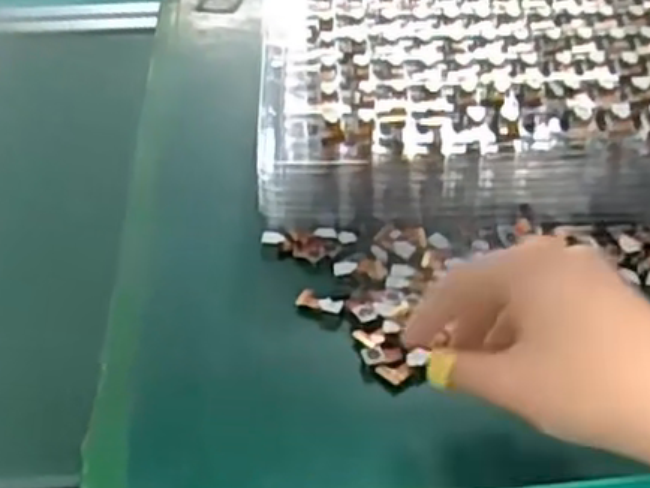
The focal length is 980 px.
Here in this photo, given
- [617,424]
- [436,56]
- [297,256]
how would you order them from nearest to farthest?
[617,424] < [297,256] < [436,56]

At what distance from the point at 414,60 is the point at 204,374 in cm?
21.3

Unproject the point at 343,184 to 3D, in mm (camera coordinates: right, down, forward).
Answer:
(10, -30, 502)

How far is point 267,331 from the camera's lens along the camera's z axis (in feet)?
1.453

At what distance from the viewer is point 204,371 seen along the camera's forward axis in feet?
1.383

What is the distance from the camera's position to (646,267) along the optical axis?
465 millimetres

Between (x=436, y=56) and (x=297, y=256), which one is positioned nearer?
(x=297, y=256)

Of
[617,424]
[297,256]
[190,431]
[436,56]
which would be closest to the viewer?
[617,424]

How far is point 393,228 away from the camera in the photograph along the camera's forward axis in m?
0.491

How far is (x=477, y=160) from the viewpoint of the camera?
0.494 metres

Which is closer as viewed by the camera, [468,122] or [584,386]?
[584,386]

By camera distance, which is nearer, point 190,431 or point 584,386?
point 584,386

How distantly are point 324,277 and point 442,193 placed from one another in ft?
0.258

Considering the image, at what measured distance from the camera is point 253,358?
1.413 ft

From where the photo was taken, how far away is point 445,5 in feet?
1.890

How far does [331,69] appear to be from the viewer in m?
0.529

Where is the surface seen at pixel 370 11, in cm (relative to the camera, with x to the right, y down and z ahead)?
(2.7, -13.6, 57.5)

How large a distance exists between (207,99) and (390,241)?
0.178 m

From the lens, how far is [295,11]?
0.587 metres

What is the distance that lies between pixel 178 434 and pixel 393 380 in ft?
0.304

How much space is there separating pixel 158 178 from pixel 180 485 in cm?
20.2

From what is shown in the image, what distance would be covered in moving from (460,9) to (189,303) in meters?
0.246

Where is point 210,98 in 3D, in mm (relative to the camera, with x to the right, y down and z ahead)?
(-70, -89, 603)
